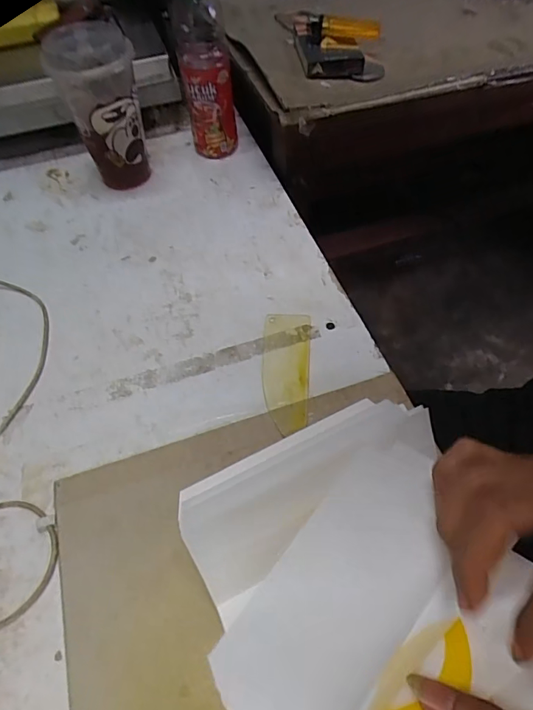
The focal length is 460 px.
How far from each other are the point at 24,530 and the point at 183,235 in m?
0.323

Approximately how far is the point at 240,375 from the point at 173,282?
13.5 cm

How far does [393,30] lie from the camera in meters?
0.637

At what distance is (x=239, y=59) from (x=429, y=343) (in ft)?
2.935

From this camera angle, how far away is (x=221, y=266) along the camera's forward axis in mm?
476

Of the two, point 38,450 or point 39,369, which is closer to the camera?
point 38,450

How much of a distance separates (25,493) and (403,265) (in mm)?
1352

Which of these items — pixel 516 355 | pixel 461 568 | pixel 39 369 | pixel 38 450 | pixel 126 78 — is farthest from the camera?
pixel 516 355

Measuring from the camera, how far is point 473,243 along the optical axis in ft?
4.601

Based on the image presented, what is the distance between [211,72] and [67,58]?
0.156m

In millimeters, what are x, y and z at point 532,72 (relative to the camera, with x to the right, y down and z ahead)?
(302, -321, 520)

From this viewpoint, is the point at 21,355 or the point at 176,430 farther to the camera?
the point at 21,355

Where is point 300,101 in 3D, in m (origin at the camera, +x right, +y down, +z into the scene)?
(0.036, -0.268, 0.485)

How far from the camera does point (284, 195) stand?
539mm

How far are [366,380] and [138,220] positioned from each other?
32.3 centimetres

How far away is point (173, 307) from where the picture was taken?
44.3 centimetres

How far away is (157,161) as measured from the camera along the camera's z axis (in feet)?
1.950

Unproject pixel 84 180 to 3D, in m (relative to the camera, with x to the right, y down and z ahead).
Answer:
(-0.230, -0.220, 0.579)

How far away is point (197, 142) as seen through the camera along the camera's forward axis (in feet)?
1.897

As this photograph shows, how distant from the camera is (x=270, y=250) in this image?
479 mm

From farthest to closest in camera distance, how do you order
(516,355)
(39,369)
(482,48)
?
(516,355) > (482,48) > (39,369)

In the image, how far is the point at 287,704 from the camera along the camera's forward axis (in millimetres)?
172
